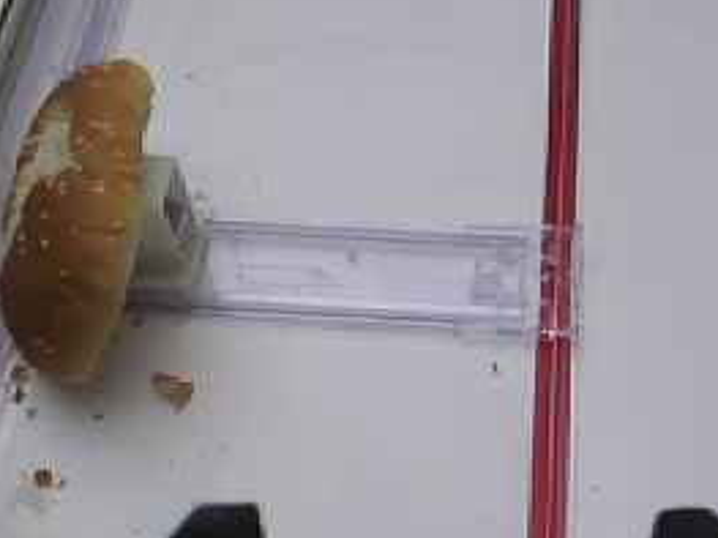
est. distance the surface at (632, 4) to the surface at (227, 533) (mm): 393
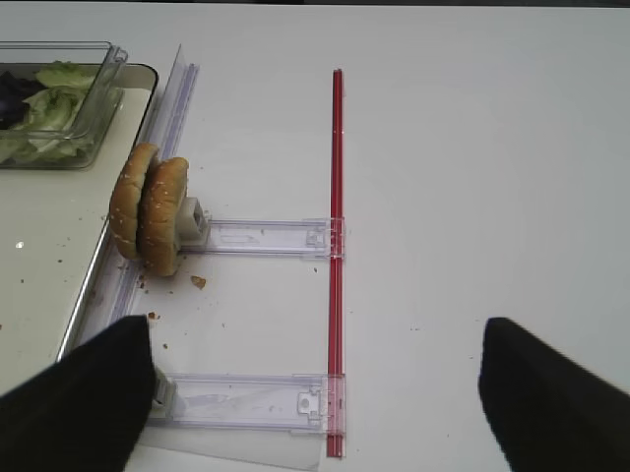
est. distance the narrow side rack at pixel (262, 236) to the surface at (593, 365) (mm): 267
